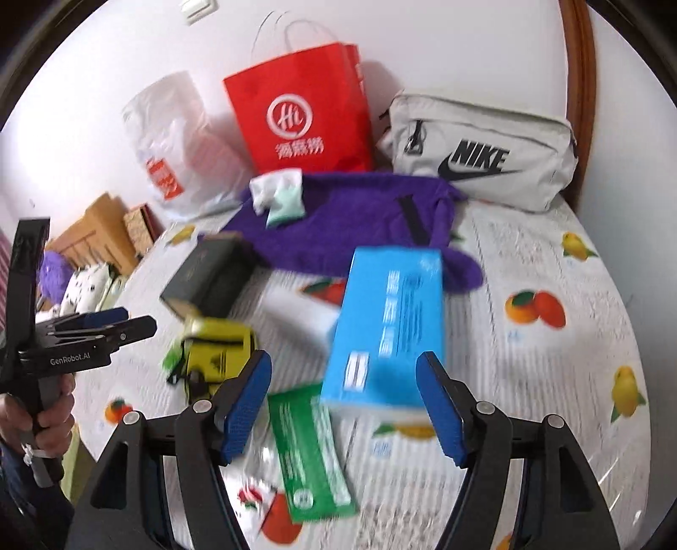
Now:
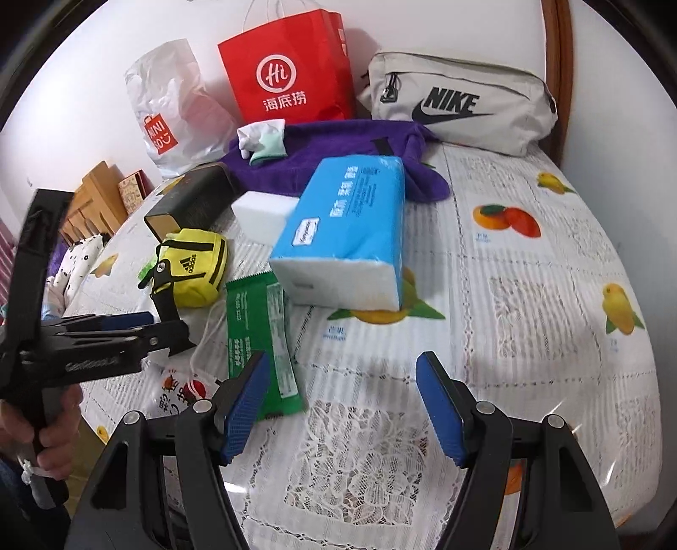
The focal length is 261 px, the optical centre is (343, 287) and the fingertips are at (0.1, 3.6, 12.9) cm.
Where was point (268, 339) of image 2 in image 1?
[318, 456]
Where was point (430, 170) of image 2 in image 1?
[464, 253]
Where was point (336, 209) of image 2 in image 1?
[384, 342]
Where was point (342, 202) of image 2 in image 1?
[390, 331]
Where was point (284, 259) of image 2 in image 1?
[334, 403]
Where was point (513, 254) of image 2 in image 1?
[540, 353]
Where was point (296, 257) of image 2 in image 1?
[347, 401]
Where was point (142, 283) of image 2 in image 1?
[171, 377]
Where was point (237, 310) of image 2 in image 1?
[282, 423]
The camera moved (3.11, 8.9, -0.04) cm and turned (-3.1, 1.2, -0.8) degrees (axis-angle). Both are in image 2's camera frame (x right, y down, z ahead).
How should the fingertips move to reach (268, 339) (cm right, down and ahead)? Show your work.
Same point in image 1: (318, 456)
Lens distortion: too large to triangulate
Depth ≈ 19.1 cm
Right of the camera ≈ -5.8 cm
Down from the camera ≈ 4.0 cm
Offset = (right, down, depth) - fingertips = (-5.8, 4.0, 19.1) - (0.1, 3.6, 12.9) = (-5.9, 0.4, 6.2) cm
Between the fingers? no
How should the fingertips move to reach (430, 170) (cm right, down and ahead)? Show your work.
Same point in image 1: (464, 253)
Lens distortion: too large to triangulate
Depth ≈ 27.2 cm
Right of the camera ≈ 10.2 cm
Down from the camera ≈ -13.7 cm
Offset = (right, down, depth) - fingertips = (10.2, -13.7, 27.2) - (0.1, 3.6, 12.9) = (10.1, -17.3, 14.3) cm
Between the fingers? no
